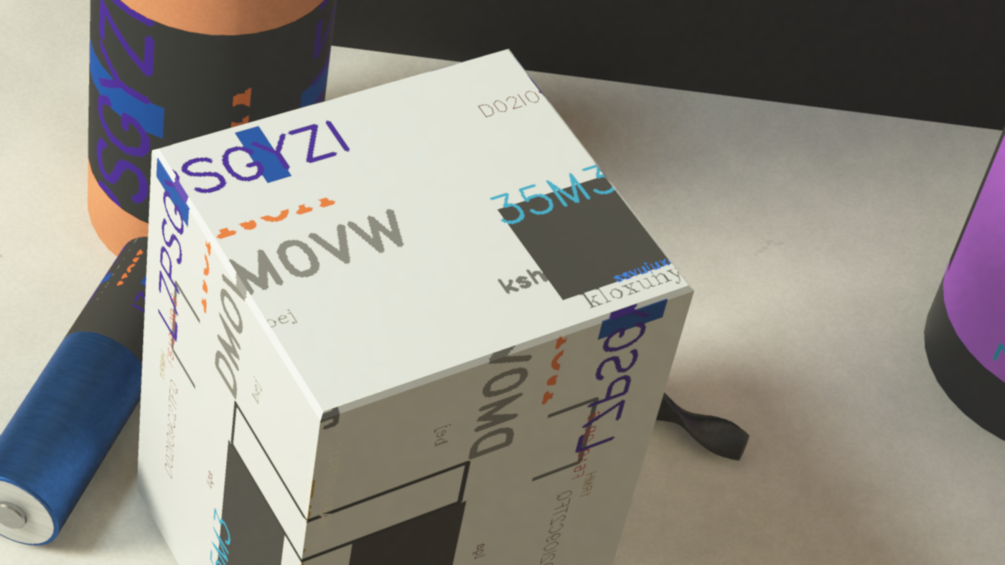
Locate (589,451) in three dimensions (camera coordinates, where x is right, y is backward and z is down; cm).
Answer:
(1.4, -39.7, 2.8)

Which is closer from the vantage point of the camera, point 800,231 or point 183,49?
point 183,49

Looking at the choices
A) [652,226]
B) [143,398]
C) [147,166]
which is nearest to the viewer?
[143,398]

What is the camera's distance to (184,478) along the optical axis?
16.45 inches

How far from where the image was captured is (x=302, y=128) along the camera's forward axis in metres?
0.388

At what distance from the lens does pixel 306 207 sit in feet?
1.233

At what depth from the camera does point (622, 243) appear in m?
0.380

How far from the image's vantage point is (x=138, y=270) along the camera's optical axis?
1.507 ft

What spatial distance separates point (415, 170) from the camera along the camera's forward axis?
38.5 centimetres

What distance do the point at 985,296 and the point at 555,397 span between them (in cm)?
12.7

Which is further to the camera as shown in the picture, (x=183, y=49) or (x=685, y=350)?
(x=685, y=350)

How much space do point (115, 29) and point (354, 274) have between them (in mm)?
99

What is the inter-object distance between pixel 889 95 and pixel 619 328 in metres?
0.188

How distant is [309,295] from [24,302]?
0.128m

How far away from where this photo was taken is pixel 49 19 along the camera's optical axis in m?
0.529

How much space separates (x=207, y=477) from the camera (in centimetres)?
40.6

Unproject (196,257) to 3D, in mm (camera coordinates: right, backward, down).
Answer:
(-48, -377, -4)
